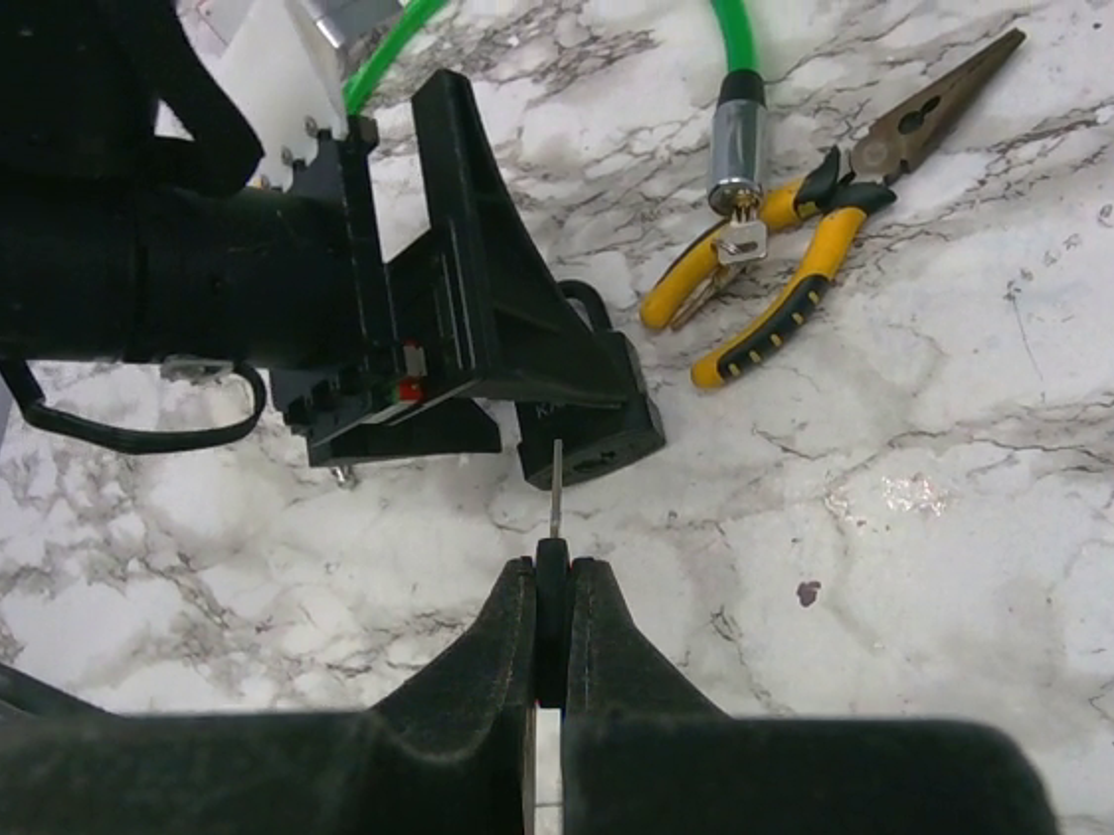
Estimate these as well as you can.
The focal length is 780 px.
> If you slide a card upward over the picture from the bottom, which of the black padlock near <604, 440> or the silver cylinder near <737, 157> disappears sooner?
The black padlock
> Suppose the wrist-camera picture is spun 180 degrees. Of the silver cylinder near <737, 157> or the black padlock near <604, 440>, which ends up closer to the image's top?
The black padlock
